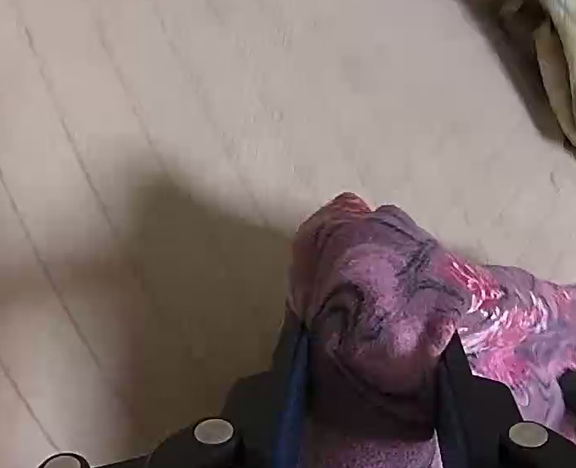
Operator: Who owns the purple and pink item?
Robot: The photo can't tell us who owns it.
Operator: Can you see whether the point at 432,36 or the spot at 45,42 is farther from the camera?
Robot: the point at 432,36
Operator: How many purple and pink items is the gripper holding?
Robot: The gripper is holding one purple and pink item.
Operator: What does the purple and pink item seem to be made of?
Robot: It seems to be made of soft fabric.
